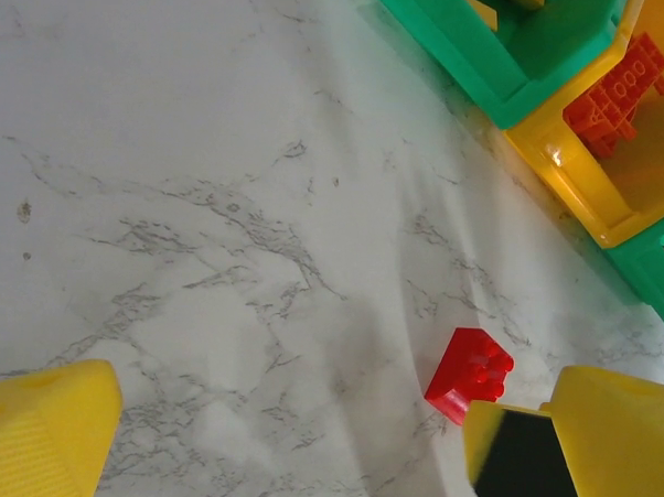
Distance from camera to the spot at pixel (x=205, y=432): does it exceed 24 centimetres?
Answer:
No.
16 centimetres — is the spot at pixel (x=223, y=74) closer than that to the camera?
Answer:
No.
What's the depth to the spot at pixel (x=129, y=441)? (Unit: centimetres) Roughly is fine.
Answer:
Around 16 centimetres.
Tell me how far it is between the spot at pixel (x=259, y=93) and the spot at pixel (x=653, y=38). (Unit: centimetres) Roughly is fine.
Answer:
Around 32 centimetres.
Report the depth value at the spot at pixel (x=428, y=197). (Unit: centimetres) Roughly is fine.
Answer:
Around 26 centimetres.
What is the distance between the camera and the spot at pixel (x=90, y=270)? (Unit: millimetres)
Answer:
Around 164 millimetres.
